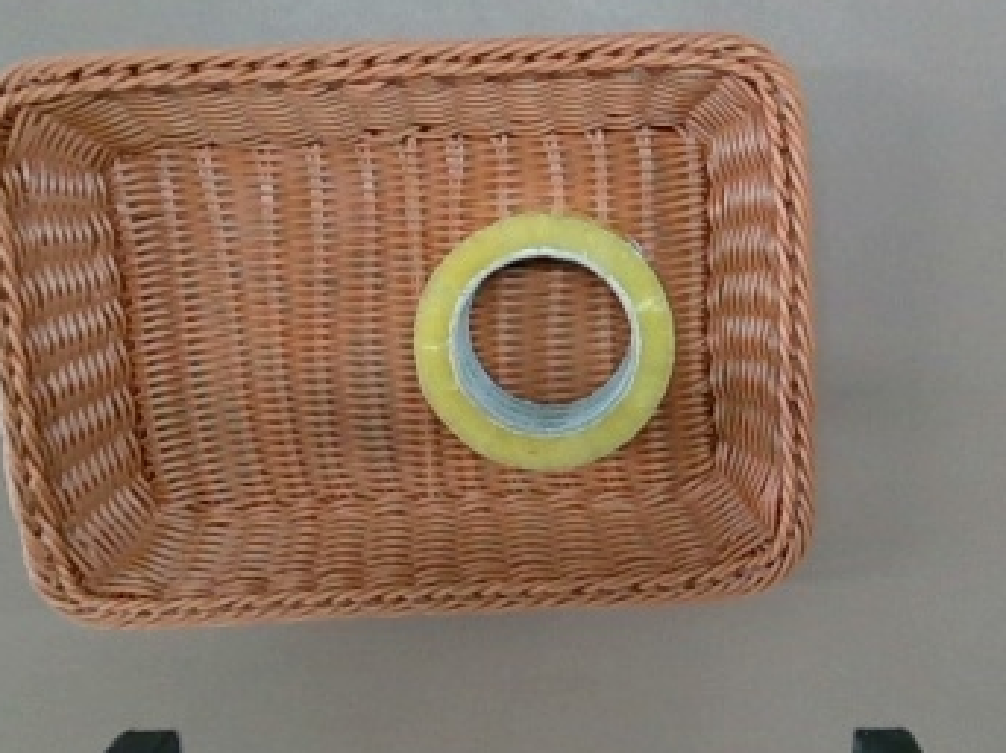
**Width across the tape at (x=520, y=432), please.
(a) 110 mm
(b) 71 mm
(c) 29 mm
(d) 45 mm**
a

**Please give distance of the tape at (x=520, y=432) from the brown wicker basket at (x=215, y=227).
(a) 170 mm
(b) 307 mm**
a

